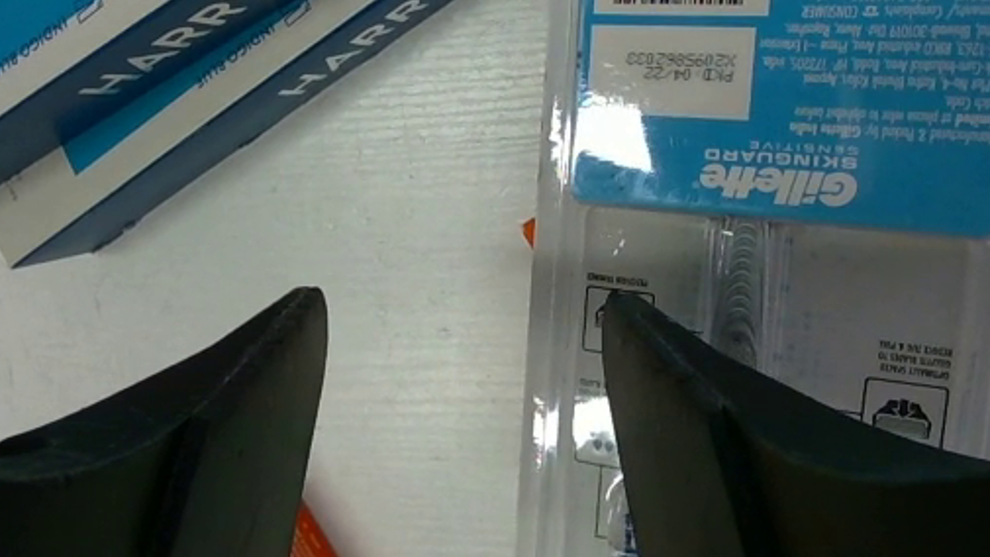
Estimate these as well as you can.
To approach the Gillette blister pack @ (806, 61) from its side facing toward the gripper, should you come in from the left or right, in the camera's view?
left
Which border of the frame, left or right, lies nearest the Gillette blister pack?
right
